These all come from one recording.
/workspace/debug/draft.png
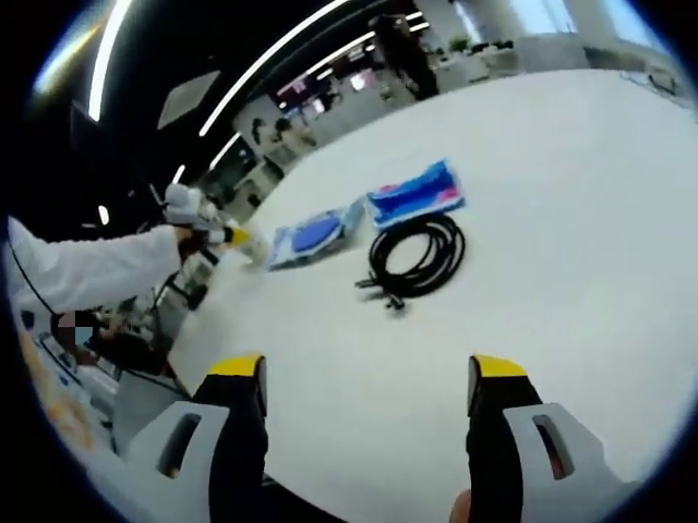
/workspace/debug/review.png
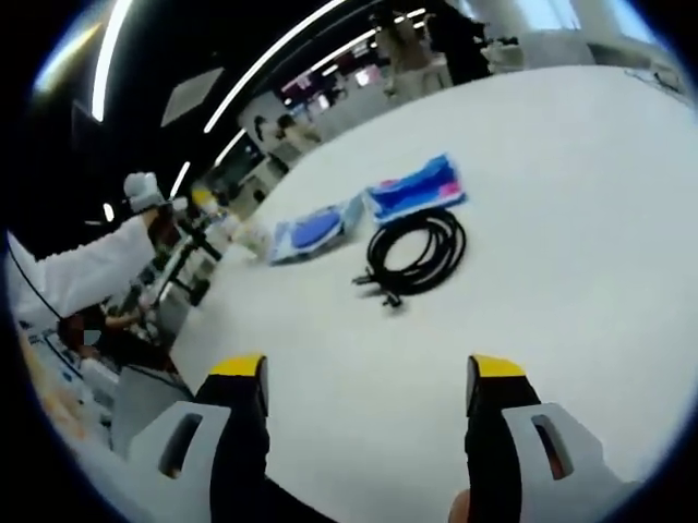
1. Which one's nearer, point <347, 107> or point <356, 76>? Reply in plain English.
In the comparison between point <347, 107> and point <356, 76>, the closer to the camera is point <347, 107>.
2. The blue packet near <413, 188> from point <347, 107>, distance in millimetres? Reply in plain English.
The distance from the blue packet near <413, 188> to point <347, 107> is 1010 millimeters.
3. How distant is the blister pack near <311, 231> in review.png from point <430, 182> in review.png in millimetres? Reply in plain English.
The blister pack near <311, 231> in review.png lies at a distance from point <430, 182> in review.png of about 220 millimeters.
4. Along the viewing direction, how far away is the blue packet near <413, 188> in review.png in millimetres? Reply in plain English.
The distance from the camera to the blue packet near <413, 188> in review.png is 303 millimeters.
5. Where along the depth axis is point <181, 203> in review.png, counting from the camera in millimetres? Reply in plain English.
The camera sees point <181, 203> in review.png at a depth of 343 millimeters.
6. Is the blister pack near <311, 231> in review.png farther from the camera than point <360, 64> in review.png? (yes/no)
no
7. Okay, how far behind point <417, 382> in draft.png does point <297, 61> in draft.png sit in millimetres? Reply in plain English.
With point <417, 382> in draft.png set to zero depth, point <297, 61> in draft.png sits at 3086 millimeters.
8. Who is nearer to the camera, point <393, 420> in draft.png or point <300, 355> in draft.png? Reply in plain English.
Measured from the camera, the closer of point <393, 420> in draft.png and point <300, 355> in draft.png is point <393, 420> in draft.png.
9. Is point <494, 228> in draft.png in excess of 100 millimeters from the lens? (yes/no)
yes
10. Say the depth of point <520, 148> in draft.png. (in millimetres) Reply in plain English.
Point <520, 148> in draft.png lies at roughly 278 millimeters from the camera.
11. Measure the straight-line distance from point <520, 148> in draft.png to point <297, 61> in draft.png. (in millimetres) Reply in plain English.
As the crow flies, point <520, 148> in draft.png to point <297, 61> in draft.png is 4948 millimeters.
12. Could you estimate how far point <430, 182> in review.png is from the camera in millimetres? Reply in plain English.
The camera sees point <430, 182> in review.png at a depth of 292 millimeters.
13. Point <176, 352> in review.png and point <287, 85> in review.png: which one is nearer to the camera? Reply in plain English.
Between point <176, 352> in review.png and point <287, 85> in review.png, the lens is nearest to point <176, 352> in review.png.
